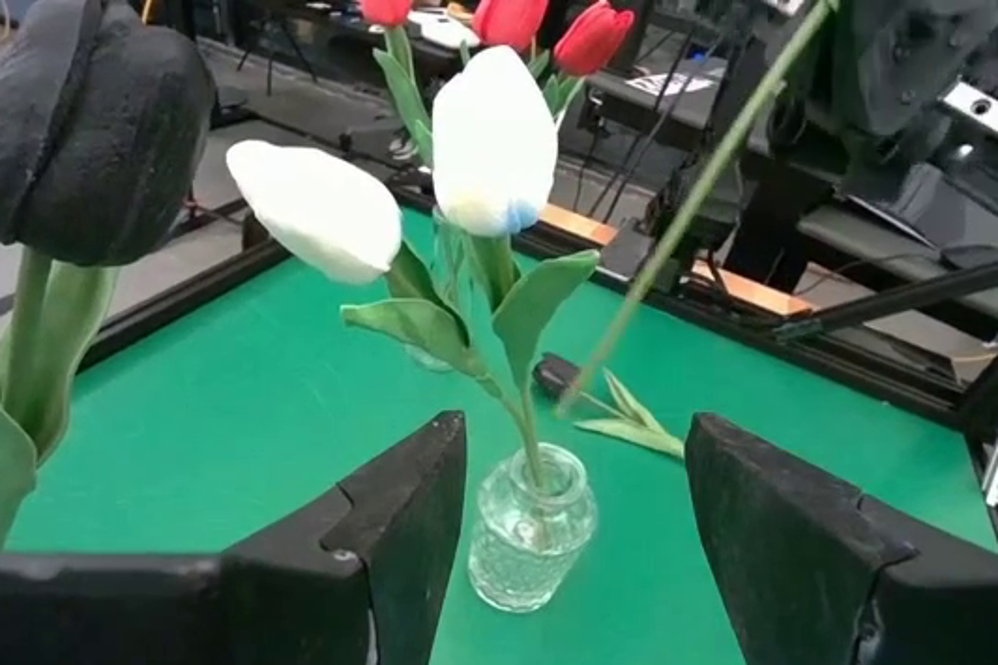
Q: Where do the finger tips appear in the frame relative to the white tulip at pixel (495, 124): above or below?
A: In the frame, the finger tips are below the white tulip at pixel (495, 124).
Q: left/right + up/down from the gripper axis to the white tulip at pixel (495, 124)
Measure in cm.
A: In the gripper frame, pointing the fingers straight at the white tulip at pixel (495, 124) calls for a shift of 1.4cm to the left and 5.5cm up.
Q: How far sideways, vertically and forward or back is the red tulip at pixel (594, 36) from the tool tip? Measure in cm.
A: To get to the red tulip at pixel (594, 36): 3.7cm to the right, 10.4cm up and 29.6cm forward.
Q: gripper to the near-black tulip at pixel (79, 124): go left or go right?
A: Going by the photo, left.
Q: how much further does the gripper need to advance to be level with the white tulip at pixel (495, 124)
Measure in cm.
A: The white tulip at pixel (495, 124): 6.0cm.
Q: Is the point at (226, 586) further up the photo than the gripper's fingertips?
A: No.
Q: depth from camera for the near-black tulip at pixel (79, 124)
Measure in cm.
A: 9.4cm or so.
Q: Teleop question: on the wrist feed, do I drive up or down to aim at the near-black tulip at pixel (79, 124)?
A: Up, in the image.
